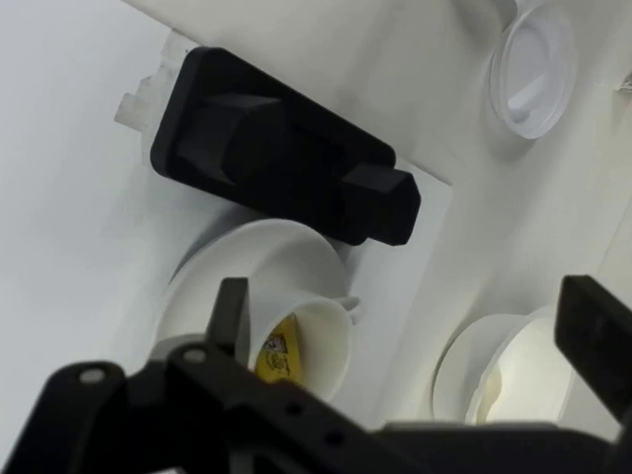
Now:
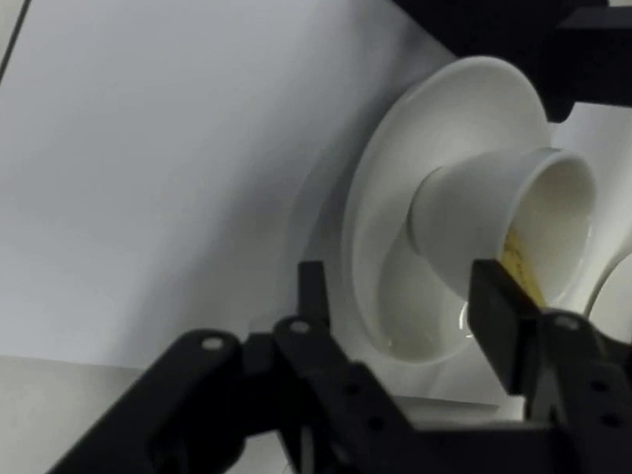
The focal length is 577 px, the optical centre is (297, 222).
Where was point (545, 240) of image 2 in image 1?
[316, 353]
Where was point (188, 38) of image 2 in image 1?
[11, 244]
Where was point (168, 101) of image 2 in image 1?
out of view
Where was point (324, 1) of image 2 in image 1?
[125, 198]
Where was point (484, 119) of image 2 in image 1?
[278, 257]
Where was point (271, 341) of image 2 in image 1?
on the gripper
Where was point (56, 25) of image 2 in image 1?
out of view
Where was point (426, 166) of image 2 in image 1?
hidden
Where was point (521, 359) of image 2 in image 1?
on the gripper
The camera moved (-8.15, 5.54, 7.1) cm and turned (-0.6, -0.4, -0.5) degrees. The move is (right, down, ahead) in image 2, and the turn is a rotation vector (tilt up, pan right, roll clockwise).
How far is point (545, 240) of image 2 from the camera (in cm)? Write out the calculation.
Same point in image 1: (316, 353)
Lens distortion: small
Without the rotation = (316, 353) rotated by (0.6, 0.4, 0.5) degrees = (319, 347)
Disparity in x = 319 - 545 = -226 px
Pixels from centre = 319 - 297 = 22 px
Depth = (focal length × move right - pixels from centre × move ahead) / disparity = (577 × (-8.15) - 22 × 7.1) / (-226) = (-4702.55 - 156.2) / (-226) = -4858.75 / (-226) = 21.5 cm
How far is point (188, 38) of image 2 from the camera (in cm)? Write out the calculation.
Same point in image 1: (11, 244)
Lens distortion: small
Without the rotation = (11, 244) rotated by (0.6, 0.4, 0.5) degrees = (16, 235)
Disparity in y = 235 - 38 = 197 px
Pixels from centre = 235 - 222 = 13 px
Depth = (focal length × move down - pixels from centre × move ahead) / disparity = (577 × 5.54 - 13 × 7.1) / 197 = (3196.58 - 92.3) / 197 = 3104.28 / 197 = 15.8 cm
